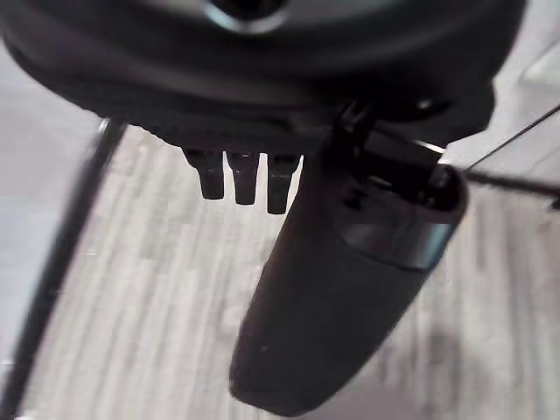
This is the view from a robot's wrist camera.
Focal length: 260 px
The range from the camera to the spot at pixel x=164, y=153 is 72 cm.
Along the viewing axis, the spot at pixel x=202, y=251 lies beyond the spot at pixel x=436, y=178 by 57 cm.
The photo places the spot at pixel x=68, y=395 at a depth of 53 cm.
